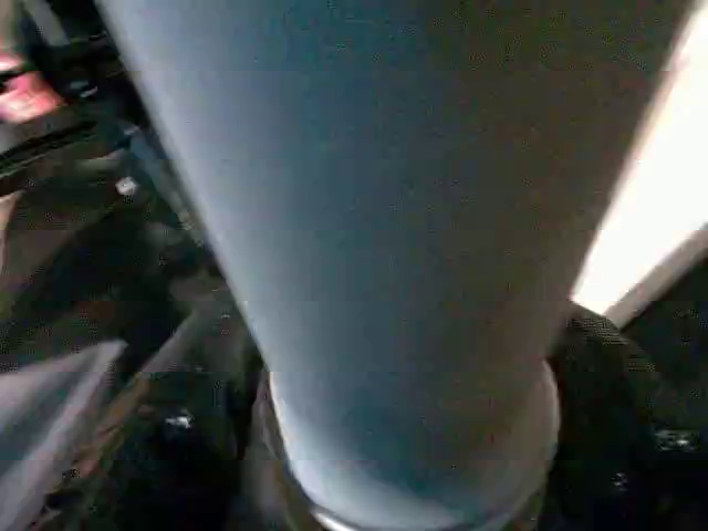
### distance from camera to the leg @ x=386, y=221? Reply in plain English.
Close to 4.3 centimetres.

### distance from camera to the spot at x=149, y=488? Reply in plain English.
Close to 5.8 centimetres.

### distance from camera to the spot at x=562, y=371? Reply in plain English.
Close to 7.2 centimetres.

